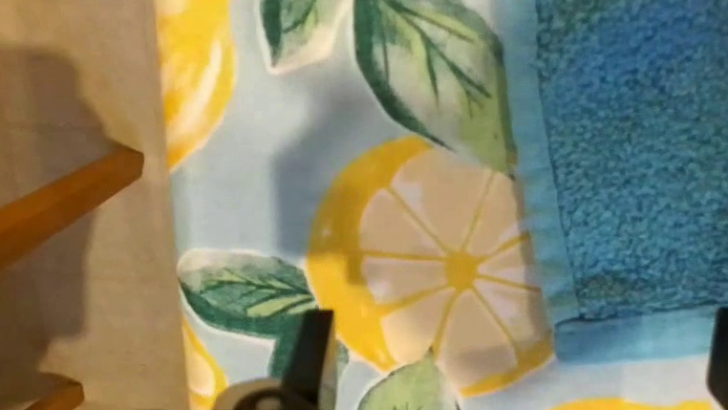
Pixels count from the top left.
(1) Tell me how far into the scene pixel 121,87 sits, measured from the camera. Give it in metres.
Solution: ~0.964 metres.
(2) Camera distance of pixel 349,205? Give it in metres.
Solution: ~0.190 metres.
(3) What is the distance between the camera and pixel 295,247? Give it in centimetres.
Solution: ~19.6 centimetres.
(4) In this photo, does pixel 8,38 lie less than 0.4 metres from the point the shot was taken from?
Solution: No.
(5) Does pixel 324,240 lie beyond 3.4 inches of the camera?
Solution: Yes.
